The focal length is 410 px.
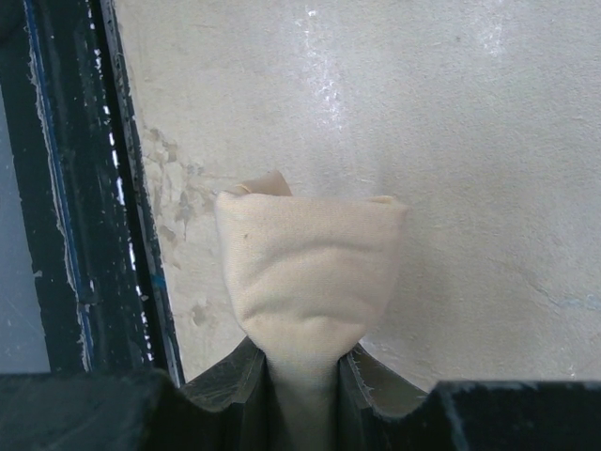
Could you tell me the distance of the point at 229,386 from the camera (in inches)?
3.23

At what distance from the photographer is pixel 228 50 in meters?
0.238

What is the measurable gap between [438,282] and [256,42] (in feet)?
0.531

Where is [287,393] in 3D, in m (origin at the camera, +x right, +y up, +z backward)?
(-0.003, -0.043, -0.103)

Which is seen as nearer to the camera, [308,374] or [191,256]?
[308,374]

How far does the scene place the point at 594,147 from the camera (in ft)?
0.527

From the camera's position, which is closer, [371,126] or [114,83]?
[371,126]

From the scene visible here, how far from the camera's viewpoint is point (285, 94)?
22.3 cm

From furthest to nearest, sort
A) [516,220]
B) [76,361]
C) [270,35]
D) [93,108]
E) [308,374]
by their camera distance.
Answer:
[76,361] > [93,108] > [270,35] > [516,220] > [308,374]

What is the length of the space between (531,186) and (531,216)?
0.013 meters

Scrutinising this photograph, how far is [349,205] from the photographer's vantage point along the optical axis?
0.108m

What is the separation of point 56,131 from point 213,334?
196mm

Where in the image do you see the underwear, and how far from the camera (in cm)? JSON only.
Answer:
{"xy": [308, 264], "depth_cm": 10.7}

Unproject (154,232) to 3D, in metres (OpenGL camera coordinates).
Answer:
(-0.098, -0.005, -0.277)

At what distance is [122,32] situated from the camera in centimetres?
27.7

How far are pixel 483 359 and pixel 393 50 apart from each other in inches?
5.98

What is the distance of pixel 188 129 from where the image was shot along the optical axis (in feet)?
0.842

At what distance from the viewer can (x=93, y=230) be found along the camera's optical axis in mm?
298
